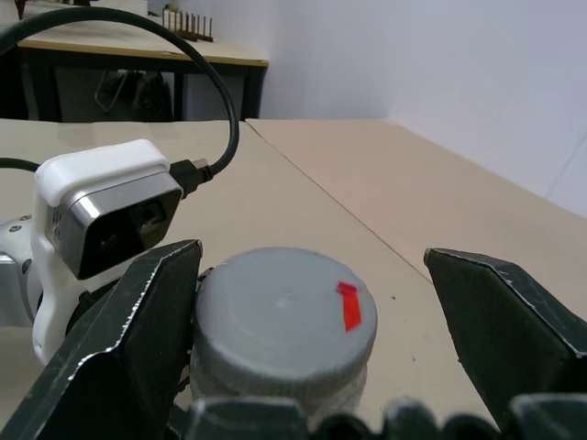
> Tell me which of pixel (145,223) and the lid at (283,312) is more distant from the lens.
pixel (145,223)
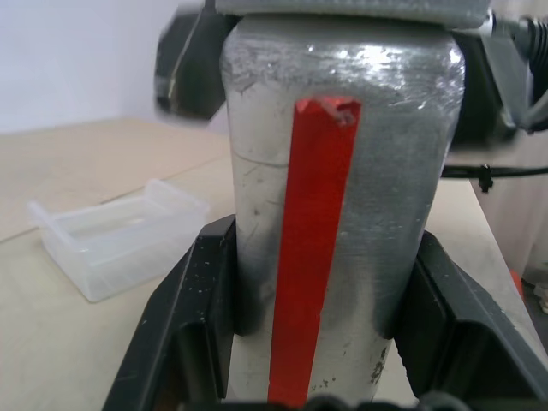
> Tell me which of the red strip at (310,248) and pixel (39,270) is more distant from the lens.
pixel (39,270)
